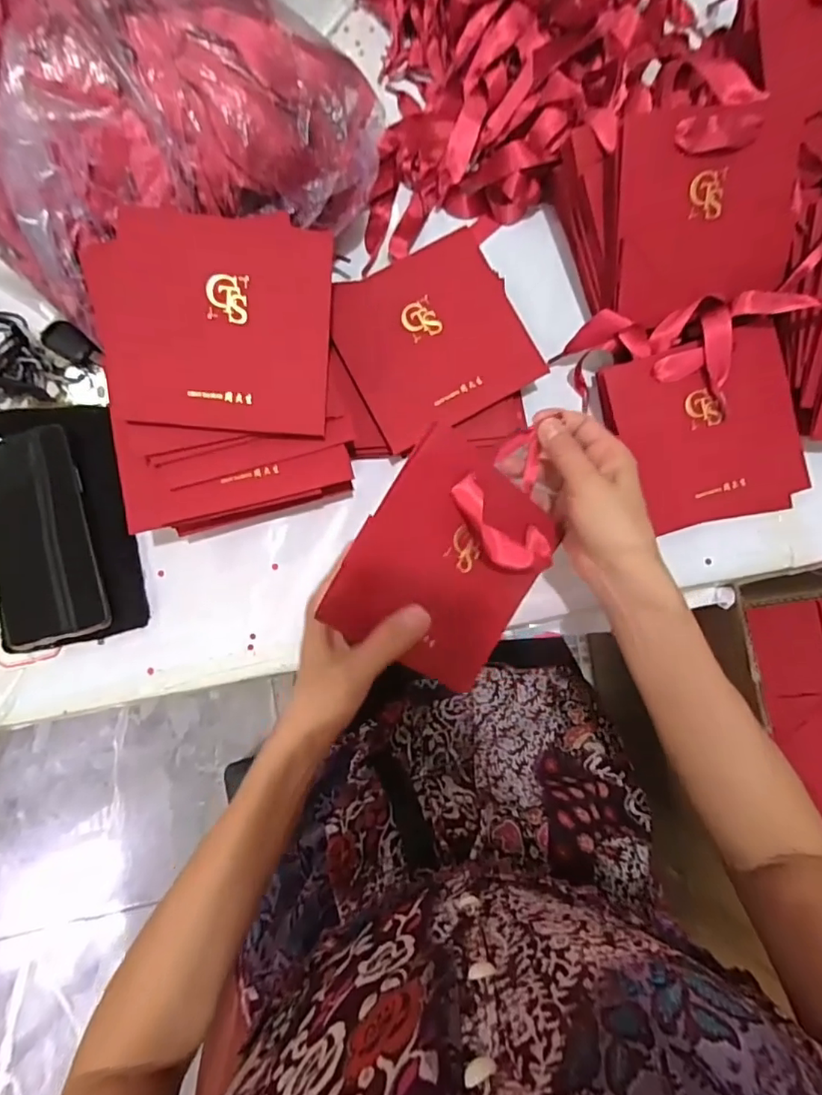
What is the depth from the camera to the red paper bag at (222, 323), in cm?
37.6
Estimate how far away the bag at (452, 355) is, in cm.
43.9
